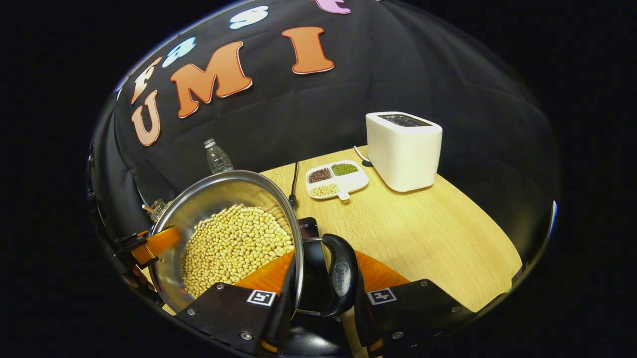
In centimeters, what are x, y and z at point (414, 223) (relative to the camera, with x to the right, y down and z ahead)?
(17.3, 8.4, 24.2)

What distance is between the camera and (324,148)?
649 mm

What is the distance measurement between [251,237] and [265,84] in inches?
22.67

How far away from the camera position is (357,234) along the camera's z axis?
0.261m

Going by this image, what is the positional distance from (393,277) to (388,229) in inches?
7.35

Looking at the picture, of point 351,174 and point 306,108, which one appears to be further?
point 306,108

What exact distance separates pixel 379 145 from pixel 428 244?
0.255m

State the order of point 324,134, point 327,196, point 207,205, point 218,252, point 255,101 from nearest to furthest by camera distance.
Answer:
point 218,252
point 207,205
point 327,196
point 255,101
point 324,134

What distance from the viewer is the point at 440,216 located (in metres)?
0.230

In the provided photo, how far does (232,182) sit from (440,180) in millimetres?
437

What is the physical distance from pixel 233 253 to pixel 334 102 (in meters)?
0.614

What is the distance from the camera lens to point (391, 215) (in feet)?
0.905

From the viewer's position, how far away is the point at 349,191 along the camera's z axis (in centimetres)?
35.7

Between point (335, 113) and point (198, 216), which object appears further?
point (335, 113)

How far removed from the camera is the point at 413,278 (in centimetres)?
15.7

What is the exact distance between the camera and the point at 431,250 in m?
0.183

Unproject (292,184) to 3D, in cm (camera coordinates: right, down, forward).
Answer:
(-7.6, 0.6, 44.9)

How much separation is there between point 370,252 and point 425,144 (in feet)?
0.768

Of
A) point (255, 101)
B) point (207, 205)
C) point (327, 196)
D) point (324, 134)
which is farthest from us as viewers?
point (324, 134)

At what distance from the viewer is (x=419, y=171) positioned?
27.3 centimetres

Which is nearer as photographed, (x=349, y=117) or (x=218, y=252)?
(x=218, y=252)

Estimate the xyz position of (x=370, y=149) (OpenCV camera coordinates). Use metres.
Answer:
(0.141, -0.101, 0.413)

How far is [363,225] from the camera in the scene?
0.275 m
